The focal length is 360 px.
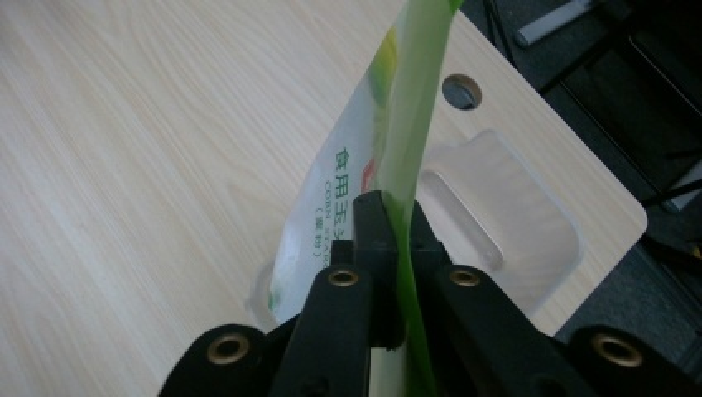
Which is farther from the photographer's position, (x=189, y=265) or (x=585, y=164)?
(x=585, y=164)

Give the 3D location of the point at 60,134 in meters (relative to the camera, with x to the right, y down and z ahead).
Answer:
(-0.263, -0.058, 0.324)

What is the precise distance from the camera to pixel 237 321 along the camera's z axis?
0.302 metres

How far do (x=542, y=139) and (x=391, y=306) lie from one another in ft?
1.318

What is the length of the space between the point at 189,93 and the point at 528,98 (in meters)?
0.380

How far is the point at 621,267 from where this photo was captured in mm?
1102

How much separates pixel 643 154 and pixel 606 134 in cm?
14.4

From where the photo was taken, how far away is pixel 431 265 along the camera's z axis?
3.17 inches

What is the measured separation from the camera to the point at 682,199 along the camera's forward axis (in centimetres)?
114.5

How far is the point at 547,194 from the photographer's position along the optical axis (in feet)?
0.940

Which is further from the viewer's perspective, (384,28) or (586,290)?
(384,28)

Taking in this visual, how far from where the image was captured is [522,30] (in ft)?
4.218

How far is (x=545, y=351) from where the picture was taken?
0.052m

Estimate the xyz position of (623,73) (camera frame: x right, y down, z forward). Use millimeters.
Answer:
(1020, -466, 1334)

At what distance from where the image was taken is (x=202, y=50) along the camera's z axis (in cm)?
37.4

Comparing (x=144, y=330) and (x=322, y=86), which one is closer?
(x=144, y=330)

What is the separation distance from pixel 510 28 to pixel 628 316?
1.039m
